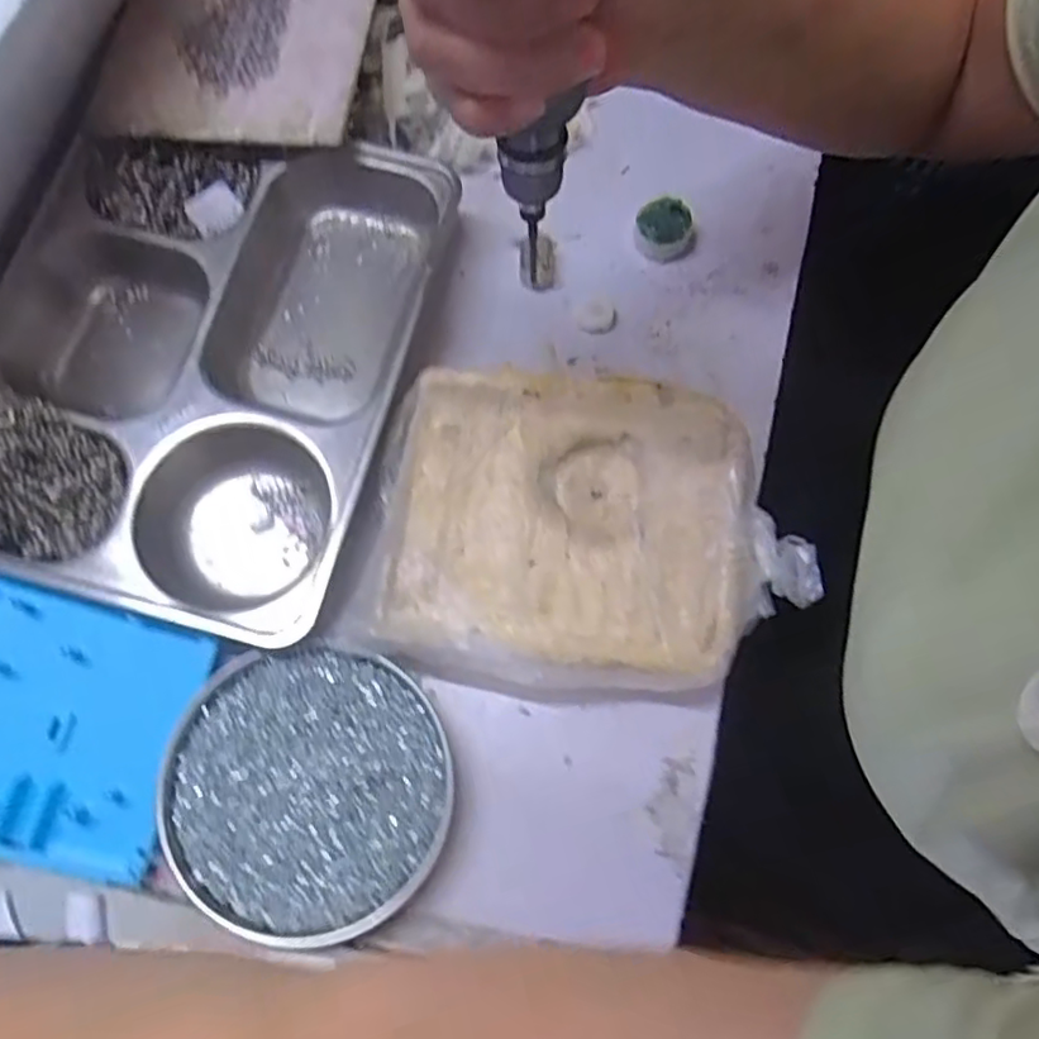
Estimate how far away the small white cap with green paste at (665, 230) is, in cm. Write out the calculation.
Edge pixels: (665, 196), (665, 264)
True size ~ 4.0 cm
Apparent size = 264 - 196 = 68 px
Focal length ~ 760 px
Depth = focal length * true size / apparent size = 760 * 4.0 / 68 = 44.7 cm
